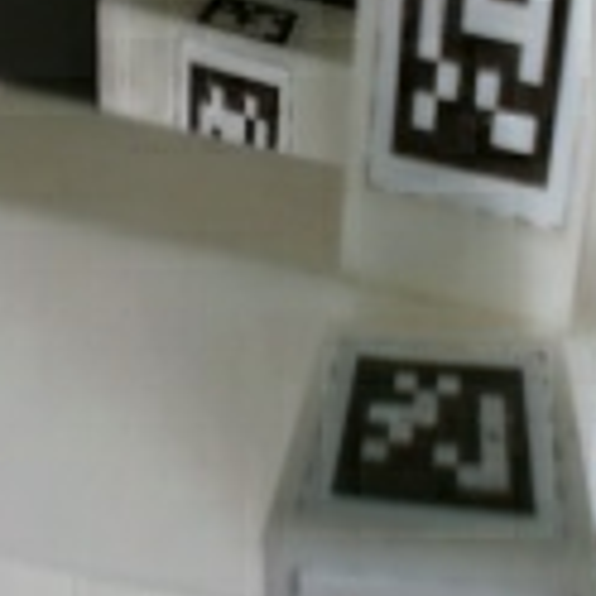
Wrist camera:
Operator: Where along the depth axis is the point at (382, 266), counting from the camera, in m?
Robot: 0.095
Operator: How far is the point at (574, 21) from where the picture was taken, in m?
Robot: 0.095
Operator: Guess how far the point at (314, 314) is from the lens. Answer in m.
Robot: 0.097
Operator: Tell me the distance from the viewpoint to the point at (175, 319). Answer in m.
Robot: 0.104
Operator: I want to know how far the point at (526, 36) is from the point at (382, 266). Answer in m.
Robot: 0.025
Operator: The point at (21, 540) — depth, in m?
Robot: 0.113
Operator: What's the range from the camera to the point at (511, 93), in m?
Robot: 0.098
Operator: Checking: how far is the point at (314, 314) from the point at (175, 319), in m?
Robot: 0.020
